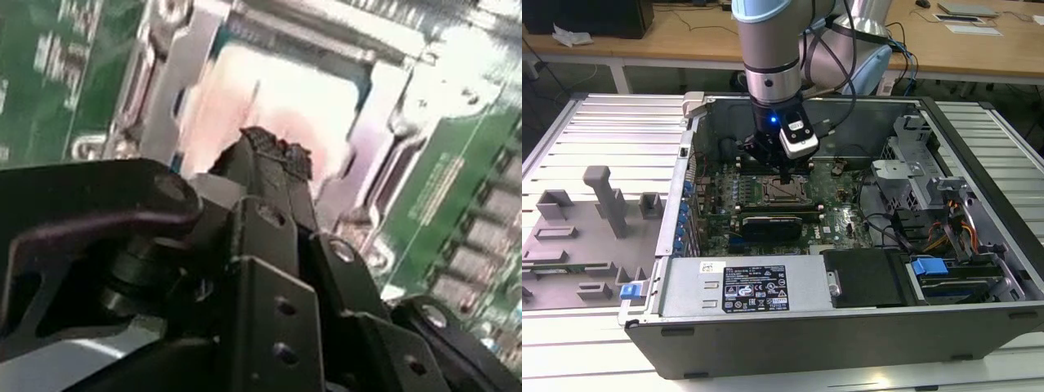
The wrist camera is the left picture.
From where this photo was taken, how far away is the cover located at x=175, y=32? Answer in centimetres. 17.2 centimetres.
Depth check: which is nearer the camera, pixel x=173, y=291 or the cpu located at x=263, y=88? Pixel x=173, y=291.
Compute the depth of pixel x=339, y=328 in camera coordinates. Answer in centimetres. 10.5 centimetres.
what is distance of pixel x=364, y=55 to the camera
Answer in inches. 6.8 inches.
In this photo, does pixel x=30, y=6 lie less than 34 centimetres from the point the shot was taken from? Yes.
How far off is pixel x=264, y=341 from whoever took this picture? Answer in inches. 3.2 inches.
